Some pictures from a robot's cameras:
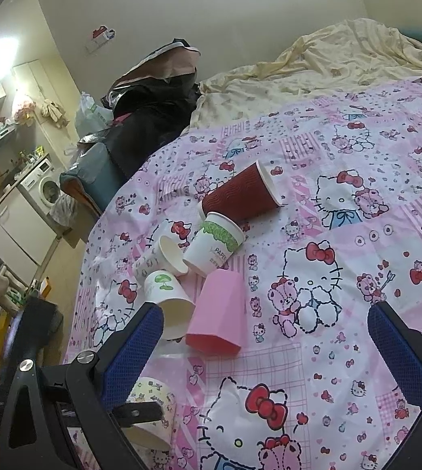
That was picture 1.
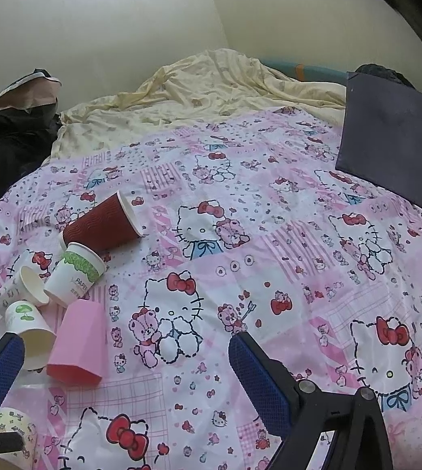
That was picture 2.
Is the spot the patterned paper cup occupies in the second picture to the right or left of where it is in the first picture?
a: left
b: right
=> a
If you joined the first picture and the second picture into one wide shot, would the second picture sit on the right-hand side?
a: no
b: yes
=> b
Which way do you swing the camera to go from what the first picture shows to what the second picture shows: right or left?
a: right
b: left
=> a
